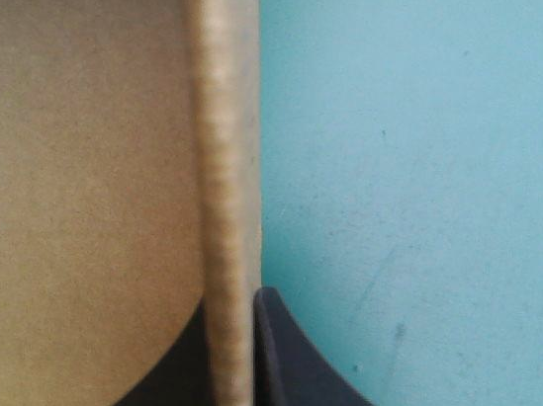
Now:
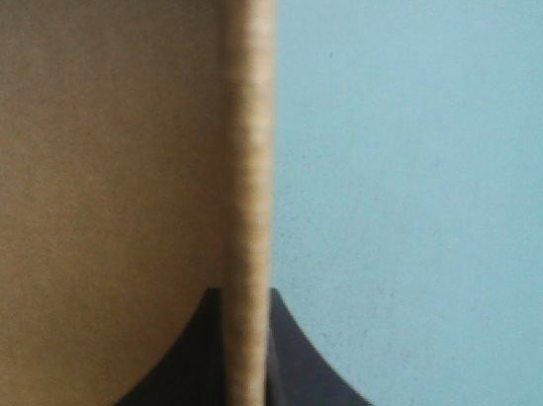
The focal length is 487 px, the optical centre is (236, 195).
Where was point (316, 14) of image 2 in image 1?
[439, 12]
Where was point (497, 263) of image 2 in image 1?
out of view
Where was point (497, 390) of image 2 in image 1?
out of view
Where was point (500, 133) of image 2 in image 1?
out of view
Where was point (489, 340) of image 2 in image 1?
out of view
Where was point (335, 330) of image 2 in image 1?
[469, 348]
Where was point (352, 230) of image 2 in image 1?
[486, 240]
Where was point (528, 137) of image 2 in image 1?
out of view
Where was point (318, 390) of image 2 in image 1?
on the gripper
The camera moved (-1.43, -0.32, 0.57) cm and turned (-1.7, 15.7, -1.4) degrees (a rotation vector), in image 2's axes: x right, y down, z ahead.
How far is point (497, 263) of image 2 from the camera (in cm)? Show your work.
Match in image 1: out of view, so can't triangulate
Depth ≈ 37.6 cm
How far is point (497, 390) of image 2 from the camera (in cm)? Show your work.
Match in image 1: out of view, so can't triangulate
Depth ≈ 35.2 cm
